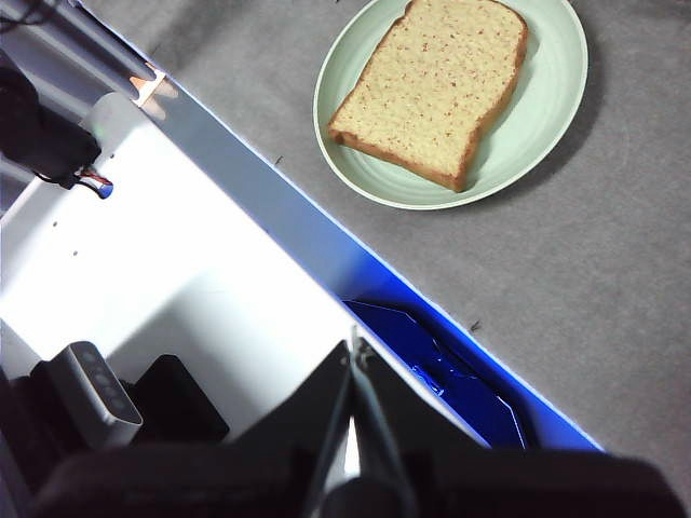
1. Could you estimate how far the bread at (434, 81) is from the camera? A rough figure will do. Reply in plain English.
Depth: 36 cm.
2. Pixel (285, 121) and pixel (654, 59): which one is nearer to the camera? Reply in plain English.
Pixel (654, 59) is closer.
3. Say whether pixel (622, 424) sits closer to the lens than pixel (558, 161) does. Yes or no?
Yes
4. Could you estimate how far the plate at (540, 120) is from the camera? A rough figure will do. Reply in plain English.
That's 34 cm.
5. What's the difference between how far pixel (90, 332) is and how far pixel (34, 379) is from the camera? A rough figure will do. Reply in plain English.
It's 12 cm deeper.
